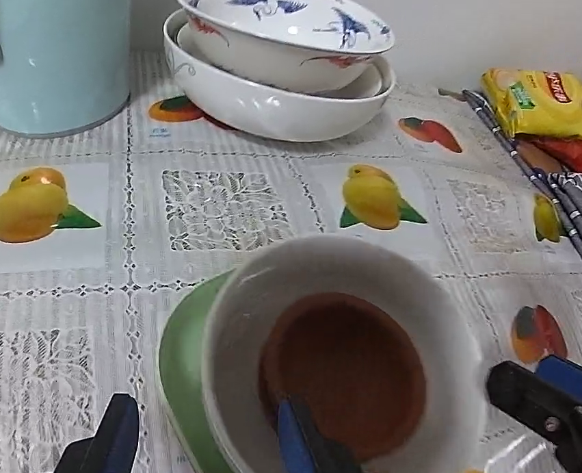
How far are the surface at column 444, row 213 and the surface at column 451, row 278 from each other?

Straight line: 0.069 meters.

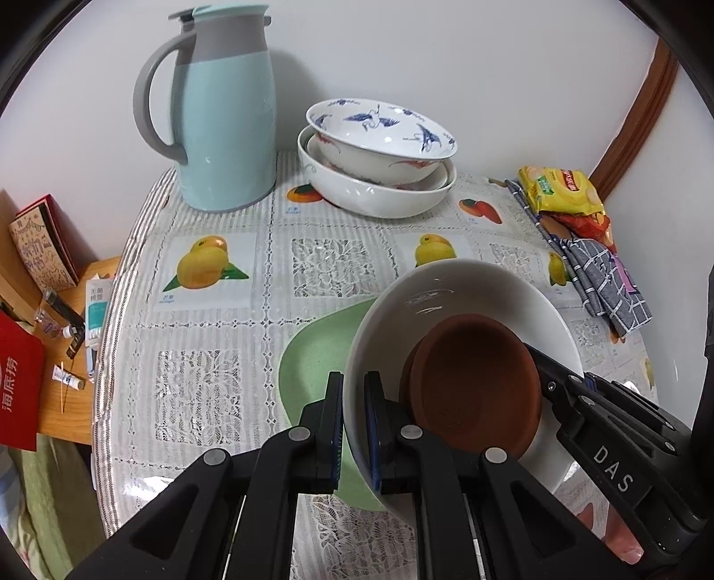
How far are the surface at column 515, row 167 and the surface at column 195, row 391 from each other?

Straight line: 0.656 meters.

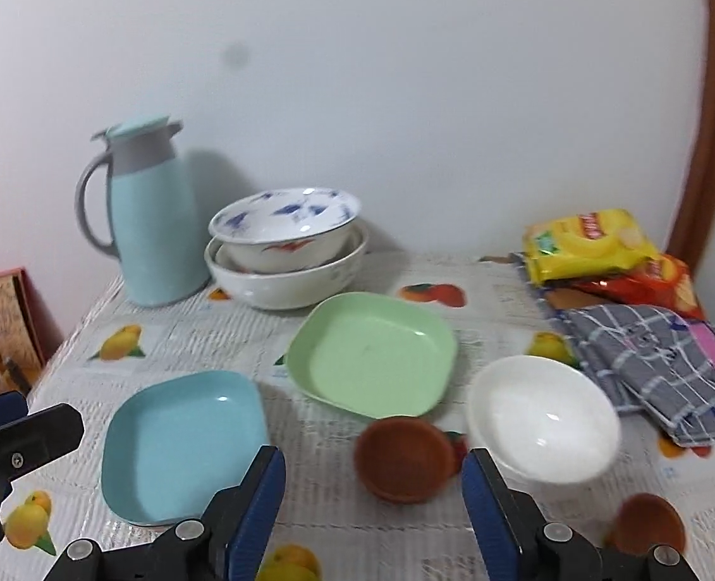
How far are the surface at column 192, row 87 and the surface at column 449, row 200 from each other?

Straight line: 0.409 meters.

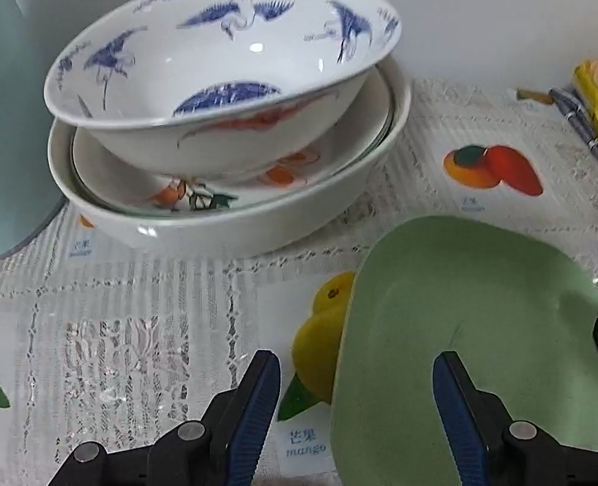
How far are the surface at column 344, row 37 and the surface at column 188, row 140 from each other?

Straight line: 0.126 meters.

